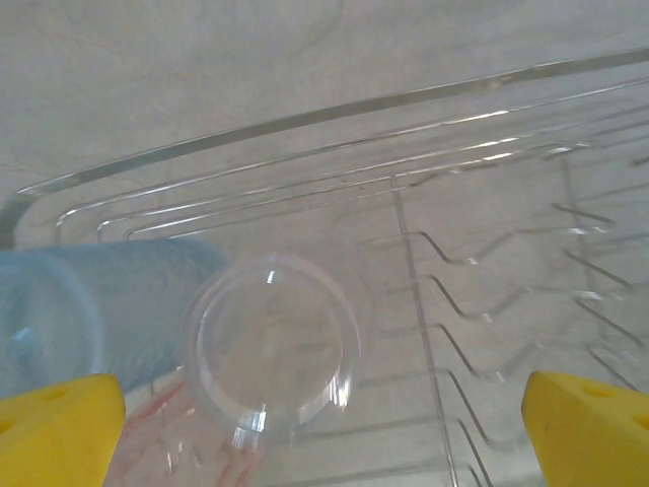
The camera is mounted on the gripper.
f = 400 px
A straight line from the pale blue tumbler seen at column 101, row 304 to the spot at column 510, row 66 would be 29.8 centimetres long.
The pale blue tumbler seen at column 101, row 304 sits 14.1 centimetres from the camera.
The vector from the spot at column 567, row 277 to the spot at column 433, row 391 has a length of 12.2 centimetres.
